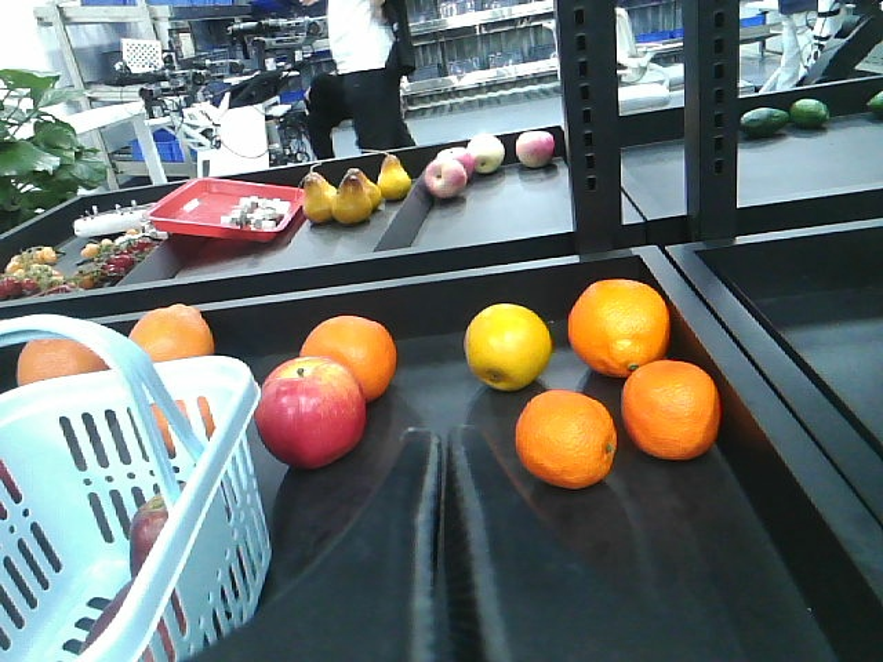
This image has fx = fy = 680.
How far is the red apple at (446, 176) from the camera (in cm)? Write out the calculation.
Real size ≈ 7.5 cm
Endpoints: (427, 183), (465, 171)
Apparent size = √((465 − 427)² + (183 − 171)²) = 40 px
Distance from the camera = focal length × real size / apparent size = 680 × 7.5 / 40 = 127.5 cm
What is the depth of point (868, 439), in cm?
49.2
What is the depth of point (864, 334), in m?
0.66
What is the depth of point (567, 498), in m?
0.51
